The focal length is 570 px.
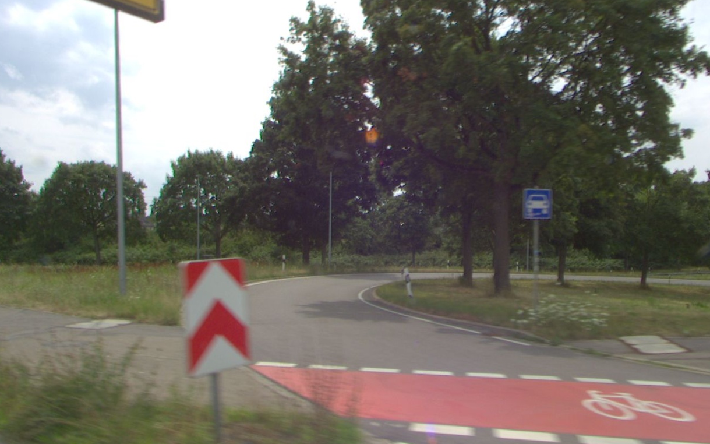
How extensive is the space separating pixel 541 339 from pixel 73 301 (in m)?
10.5

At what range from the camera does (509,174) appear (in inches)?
768

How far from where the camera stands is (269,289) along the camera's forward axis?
23.8m

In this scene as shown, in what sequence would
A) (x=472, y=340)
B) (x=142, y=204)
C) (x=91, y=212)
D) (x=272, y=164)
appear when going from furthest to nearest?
(x=142, y=204) → (x=91, y=212) → (x=272, y=164) → (x=472, y=340)

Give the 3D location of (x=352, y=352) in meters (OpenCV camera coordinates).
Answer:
(-0.02, 1.98, 8.96)

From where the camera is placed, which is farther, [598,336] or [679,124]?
[679,124]

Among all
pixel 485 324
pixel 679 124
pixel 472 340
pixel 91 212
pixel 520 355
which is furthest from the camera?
pixel 91 212

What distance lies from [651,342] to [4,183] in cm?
5955

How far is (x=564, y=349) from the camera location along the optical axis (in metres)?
10.3

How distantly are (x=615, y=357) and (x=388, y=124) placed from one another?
10.9m

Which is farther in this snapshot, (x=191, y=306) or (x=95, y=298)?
(x=95, y=298)

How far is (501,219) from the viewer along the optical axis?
68.0ft

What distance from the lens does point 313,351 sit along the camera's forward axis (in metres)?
8.99

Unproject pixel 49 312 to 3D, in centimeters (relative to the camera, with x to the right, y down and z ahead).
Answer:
(-643, 185, 1248)

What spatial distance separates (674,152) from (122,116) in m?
18.0

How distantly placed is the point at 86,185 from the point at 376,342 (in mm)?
53600

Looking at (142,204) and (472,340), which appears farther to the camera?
(142,204)

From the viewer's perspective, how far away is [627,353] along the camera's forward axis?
9665mm

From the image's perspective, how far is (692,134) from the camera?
16890mm

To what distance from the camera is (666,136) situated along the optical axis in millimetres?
18246

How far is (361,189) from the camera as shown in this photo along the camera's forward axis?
46.7 metres

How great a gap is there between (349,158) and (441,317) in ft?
23.9

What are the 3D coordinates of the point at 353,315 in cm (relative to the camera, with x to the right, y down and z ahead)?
(-2, 237, 1506)
